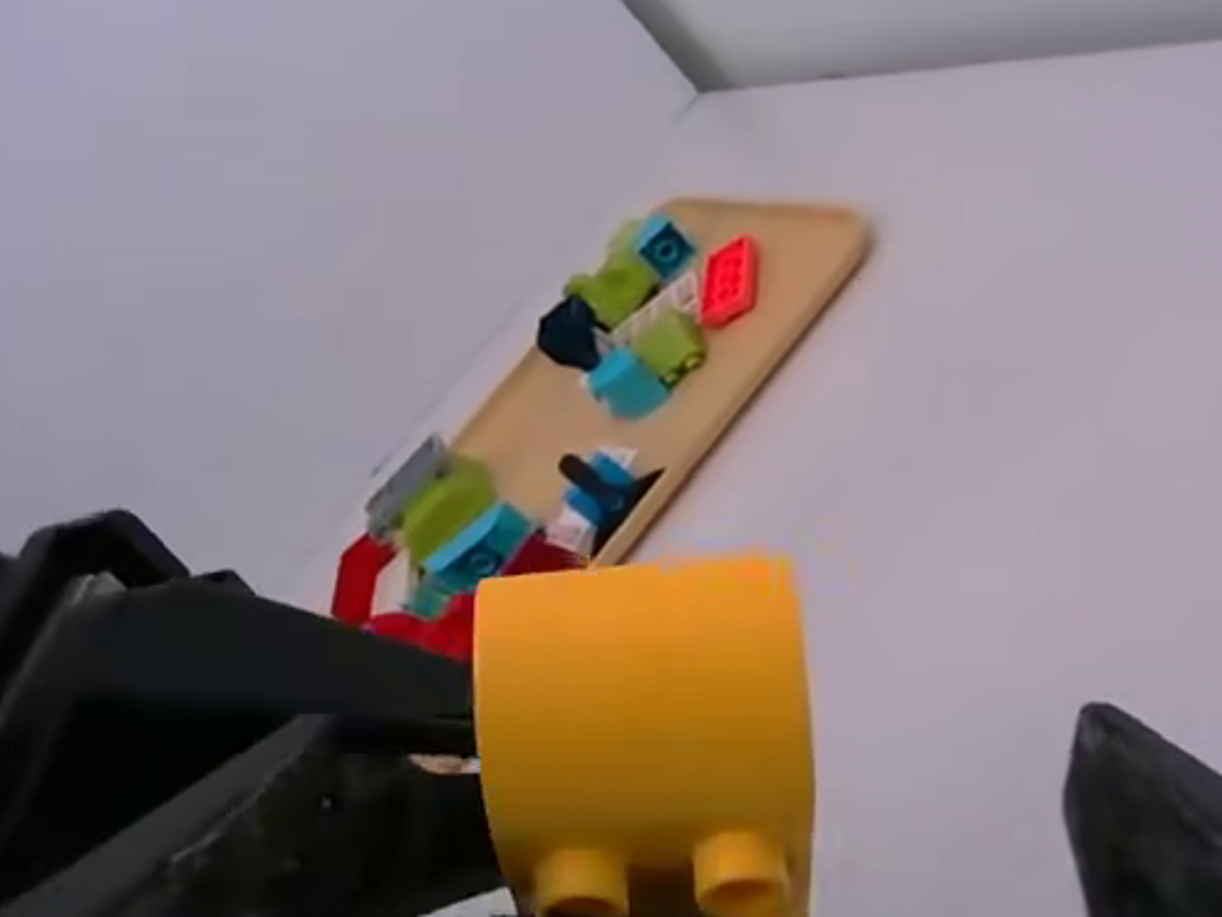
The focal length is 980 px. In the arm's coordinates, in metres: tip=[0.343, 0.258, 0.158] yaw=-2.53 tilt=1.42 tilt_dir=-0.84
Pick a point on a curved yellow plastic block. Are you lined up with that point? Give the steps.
Curved yellow plastic block: pixel (643, 697)
Going straight down, the gripper lands at: (709, 764)
Error right in the picture ~ 0.000 m
Error up in the picture ~ 0.002 m
Picture right, in the arm's axes = (cos(yaw), sin(yaw)) = (cos(-2.53), sin(-2.53)) = (-0.819, -0.574)
Picture up, in the arm's axes = (-sin(yaw), cos(yaw)) = (0.574, -0.819)
Move = error right * picture right + error up * picture up = 0.000 * (-0.819, -0.574) + 0.002 * (0.574, -0.819) = (0.001, -0.002) m
Target = tip + move = (0.343, 0.258) + (0.001, -0.002) = (0.344, 0.256) m
Length of the move = sqrt(0.001**2 + (-0.002)**2) = 0.002 m
Lined up (within 0.02 m)? 0.002 < 0.02, so yes
